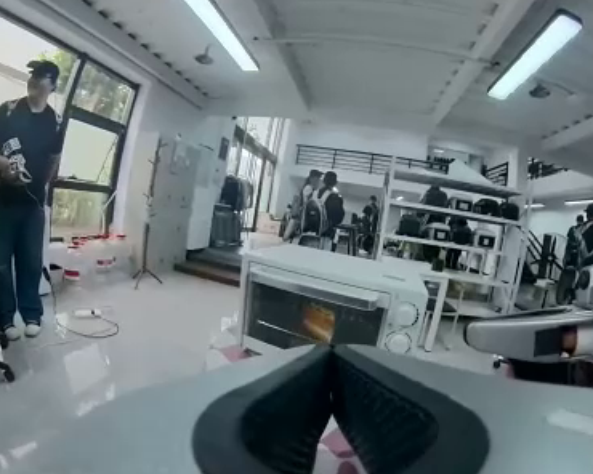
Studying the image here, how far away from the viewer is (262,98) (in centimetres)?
364.2

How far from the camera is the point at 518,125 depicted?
96.83 inches

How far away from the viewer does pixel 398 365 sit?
80mm

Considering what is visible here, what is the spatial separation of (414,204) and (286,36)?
241.1 centimetres

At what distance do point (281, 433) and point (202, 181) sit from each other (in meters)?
4.191

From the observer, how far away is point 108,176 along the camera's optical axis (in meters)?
2.853

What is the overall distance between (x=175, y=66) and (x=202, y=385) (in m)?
4.055

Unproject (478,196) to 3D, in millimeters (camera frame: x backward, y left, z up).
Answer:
(-2826, -2546, 568)

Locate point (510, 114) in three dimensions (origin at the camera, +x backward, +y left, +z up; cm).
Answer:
(-228.2, -282.2, 165.0)

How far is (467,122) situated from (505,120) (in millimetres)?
575

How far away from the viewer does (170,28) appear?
1.998 meters

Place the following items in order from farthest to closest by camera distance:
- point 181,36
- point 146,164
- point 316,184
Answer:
point 316,184 > point 146,164 > point 181,36

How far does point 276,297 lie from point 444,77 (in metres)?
3.018

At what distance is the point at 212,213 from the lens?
4.206 meters

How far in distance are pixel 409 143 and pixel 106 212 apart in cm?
469.5

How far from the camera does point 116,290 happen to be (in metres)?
2.328

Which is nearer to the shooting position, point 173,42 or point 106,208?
point 173,42

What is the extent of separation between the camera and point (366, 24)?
5.502 ft

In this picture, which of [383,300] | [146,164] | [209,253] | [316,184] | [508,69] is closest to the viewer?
[383,300]

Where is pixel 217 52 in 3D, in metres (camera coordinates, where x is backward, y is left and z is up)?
(-2.458, 1.016, 2.212)

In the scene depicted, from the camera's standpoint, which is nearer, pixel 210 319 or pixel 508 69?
pixel 508 69

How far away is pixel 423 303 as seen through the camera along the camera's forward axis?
0.425m

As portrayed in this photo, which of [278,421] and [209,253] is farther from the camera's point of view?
[209,253]
